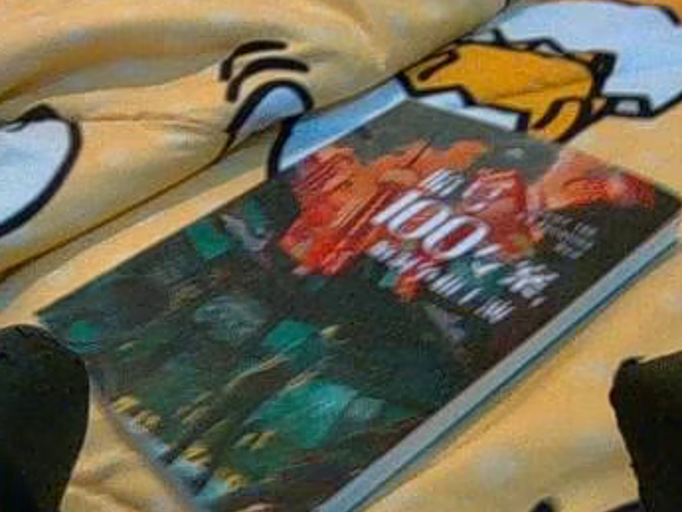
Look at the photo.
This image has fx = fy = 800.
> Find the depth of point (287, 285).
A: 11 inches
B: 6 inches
A
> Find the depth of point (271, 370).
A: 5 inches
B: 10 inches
B
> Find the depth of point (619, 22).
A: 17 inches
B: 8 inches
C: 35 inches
A
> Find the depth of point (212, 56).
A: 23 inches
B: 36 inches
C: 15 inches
C
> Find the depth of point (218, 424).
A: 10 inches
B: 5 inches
A
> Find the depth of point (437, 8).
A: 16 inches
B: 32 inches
A
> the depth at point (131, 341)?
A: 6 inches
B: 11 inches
B
